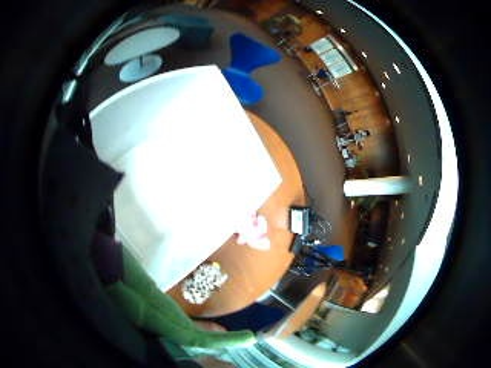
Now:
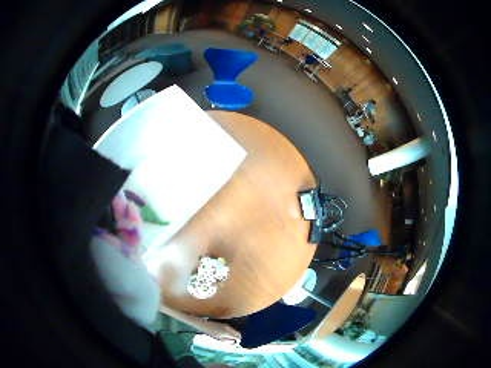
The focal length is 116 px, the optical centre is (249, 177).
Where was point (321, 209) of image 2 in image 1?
[308, 226]
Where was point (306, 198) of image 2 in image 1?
[297, 214]
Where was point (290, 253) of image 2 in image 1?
[273, 259]
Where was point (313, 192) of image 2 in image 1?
[305, 211]
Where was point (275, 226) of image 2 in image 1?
[266, 234]
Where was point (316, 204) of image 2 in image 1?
[305, 222]
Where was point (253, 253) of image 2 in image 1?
[243, 258]
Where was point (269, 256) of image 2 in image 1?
[255, 261]
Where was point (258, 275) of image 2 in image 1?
[243, 277]
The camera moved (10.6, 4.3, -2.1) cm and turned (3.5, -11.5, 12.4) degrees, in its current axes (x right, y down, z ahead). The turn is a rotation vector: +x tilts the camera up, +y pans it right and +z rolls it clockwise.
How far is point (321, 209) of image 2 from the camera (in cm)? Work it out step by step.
Same point in image 1: (308, 226)
Lens distortion: too large to triangulate
Estimated depth ≈ 40.0 cm
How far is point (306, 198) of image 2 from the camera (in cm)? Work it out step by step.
Same point in image 1: (297, 214)
Lens distortion: small
Without the rotation = (297, 214) rotated by (-3.5, 11.5, -12.4) degrees = (338, 211)
Parallax in x = 338 - 306 = 32 px
Pixels from centre = 338 - 249 = 89 px
Depth = (focal length * move right - pixels from centre * move ahead) / parallax = (116 * 10.6 - 89 * (-2.1)) / 32 = (1229.6 - (-186.9)) / 32 = 1416.5 / 32 = 44.3 cm
